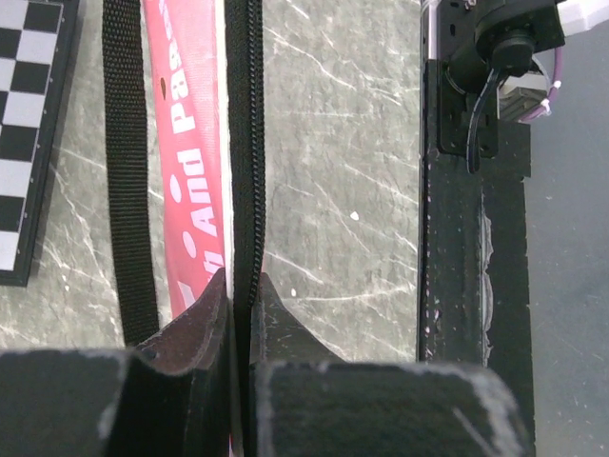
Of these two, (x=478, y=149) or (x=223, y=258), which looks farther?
(x=478, y=149)

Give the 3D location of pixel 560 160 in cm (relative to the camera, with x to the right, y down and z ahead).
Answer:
(30.1, -8.0, 51.3)

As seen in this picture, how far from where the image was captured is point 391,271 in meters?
0.452

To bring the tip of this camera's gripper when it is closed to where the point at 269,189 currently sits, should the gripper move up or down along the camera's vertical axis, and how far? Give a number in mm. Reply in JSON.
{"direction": "up", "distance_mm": 60}

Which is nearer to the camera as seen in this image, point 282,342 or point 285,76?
point 282,342

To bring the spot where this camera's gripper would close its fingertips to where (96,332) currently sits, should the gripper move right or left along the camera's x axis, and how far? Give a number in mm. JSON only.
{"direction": "left", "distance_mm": 183}

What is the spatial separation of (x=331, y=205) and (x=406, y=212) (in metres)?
0.085

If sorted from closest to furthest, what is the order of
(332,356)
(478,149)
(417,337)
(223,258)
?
(332,356) < (223,258) < (417,337) < (478,149)

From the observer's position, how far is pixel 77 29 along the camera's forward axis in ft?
1.424

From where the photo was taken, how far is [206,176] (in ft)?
0.500

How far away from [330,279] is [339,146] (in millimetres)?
149

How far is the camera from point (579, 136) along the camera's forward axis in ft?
1.722

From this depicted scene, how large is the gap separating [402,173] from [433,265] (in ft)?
0.349

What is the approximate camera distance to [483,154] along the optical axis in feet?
1.602

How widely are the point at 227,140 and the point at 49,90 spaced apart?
39.0 cm

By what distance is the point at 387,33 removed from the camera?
1.659 feet

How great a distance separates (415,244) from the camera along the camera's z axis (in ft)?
1.517

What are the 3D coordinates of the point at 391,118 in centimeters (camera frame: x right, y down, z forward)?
(9.9, -12.7, 48.6)

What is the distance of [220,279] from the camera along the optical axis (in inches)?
5.02

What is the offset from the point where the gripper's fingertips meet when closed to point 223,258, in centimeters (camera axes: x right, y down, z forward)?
(-1.0, -0.7, 0.3)

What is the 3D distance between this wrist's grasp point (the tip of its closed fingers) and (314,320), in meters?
0.290

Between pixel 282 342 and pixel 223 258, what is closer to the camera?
pixel 282 342

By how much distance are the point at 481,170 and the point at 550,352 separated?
8.28 inches

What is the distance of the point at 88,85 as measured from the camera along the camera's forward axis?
42.5 centimetres

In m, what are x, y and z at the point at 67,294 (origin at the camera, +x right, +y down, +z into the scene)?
(-0.235, 0.066, 0.384)

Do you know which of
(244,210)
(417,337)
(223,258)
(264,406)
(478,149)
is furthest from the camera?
(478,149)

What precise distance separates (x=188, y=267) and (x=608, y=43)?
0.633m
